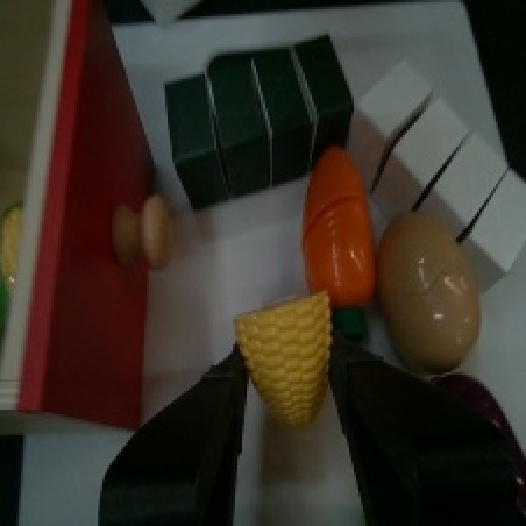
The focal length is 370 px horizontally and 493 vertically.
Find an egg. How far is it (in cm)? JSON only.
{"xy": [427, 289], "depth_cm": 14.8}
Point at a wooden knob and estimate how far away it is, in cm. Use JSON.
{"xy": [145, 233], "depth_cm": 13.5}
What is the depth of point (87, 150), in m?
0.117
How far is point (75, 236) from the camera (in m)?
0.109
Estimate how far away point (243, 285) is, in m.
0.190
